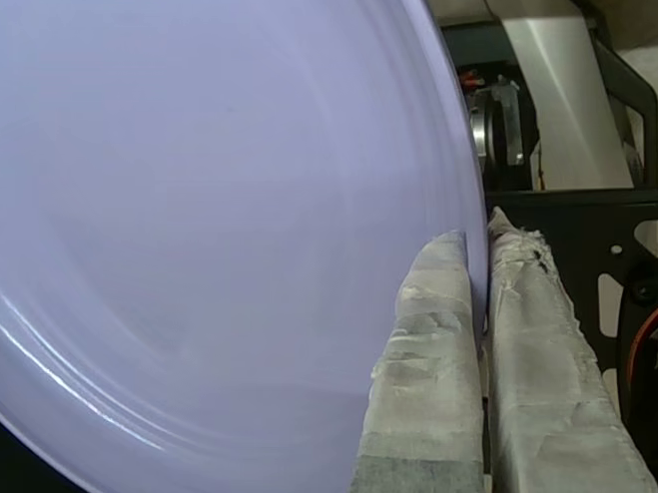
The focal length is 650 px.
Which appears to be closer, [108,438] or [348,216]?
[348,216]

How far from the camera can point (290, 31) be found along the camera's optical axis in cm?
15.6

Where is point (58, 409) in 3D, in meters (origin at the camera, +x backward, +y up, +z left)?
(-0.248, -0.060, 0.098)

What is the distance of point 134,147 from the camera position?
8.01 inches

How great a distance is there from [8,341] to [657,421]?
237 mm

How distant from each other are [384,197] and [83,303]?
5.31 inches

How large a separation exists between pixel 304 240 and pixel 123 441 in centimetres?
11.6

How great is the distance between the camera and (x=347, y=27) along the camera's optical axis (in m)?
0.145

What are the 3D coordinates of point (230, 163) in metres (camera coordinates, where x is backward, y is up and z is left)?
(-0.186, 0.023, 0.027)

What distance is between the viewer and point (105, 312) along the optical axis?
0.791ft

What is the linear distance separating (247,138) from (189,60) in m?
0.024

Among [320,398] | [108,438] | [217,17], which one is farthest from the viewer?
[108,438]

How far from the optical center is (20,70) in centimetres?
21.2

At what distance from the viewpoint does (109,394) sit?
9.74 inches

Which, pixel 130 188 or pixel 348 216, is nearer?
pixel 348 216

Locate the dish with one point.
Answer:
(114,210)

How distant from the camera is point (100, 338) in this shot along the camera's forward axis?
245 mm

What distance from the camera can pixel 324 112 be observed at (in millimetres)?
161
